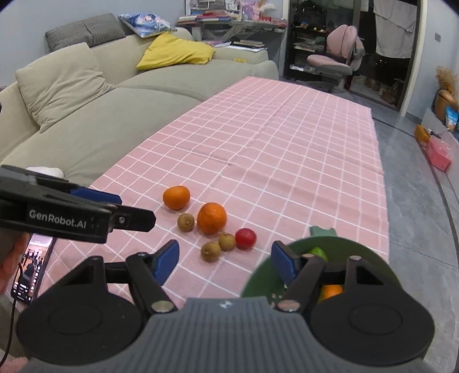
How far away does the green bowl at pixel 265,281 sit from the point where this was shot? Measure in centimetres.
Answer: 21.6
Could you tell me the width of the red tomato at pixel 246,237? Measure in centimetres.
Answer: 2.9
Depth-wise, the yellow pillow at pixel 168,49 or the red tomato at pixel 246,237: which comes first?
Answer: red tomato
